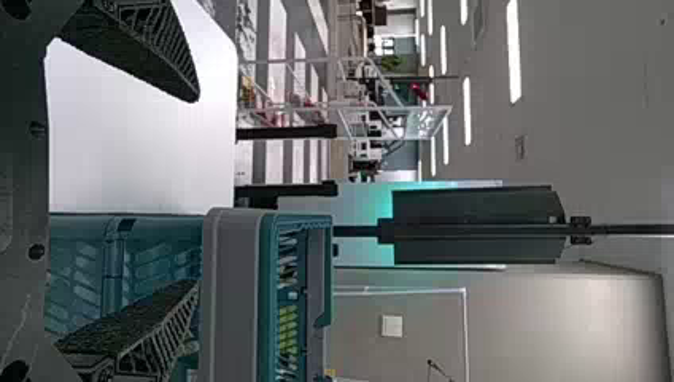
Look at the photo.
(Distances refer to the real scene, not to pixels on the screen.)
Q: How far apart, point to point, are the spot at pixel <275, 174> and the spot at pixel <536, 155>? Reply in plain English.
A: I get 2.74 m.
Q: Say which is nearer to the lens: the spot at pixel <574, 223> or the spot at pixel <615, 94>. Reply in plain English.
A: It's the spot at pixel <574, 223>.
Q: depth of the spot at pixel <275, 174>
Reply in plain English.
A: The camera is 3.70 m from the spot at pixel <275, 174>.
Q: So how far away from us is the spot at pixel <291, 152> in this picture? Reply in plain English.
A: Maybe 4.33 m.
Q: Distance of the spot at pixel <639, 303> relative to the spot at pixel <574, 223>? Reply in plain English.
A: My estimate is 1.17 m.
